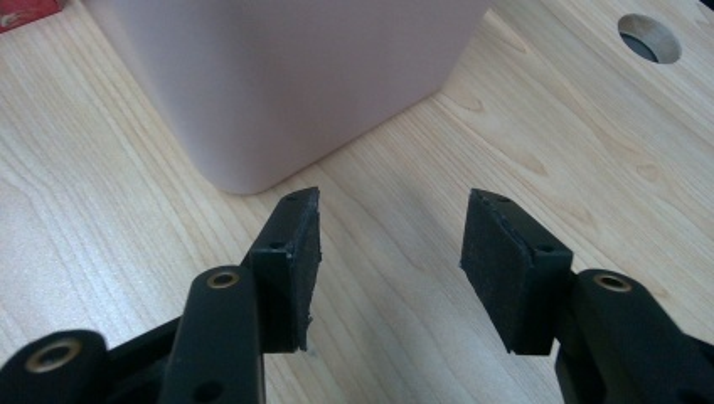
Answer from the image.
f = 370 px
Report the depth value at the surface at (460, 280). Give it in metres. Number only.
0.170
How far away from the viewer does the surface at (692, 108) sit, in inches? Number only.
9.7
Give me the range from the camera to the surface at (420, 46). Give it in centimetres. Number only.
15.2
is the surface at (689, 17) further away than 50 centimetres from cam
Nope.
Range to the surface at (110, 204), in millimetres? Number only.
158
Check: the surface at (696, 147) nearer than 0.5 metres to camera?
Yep.
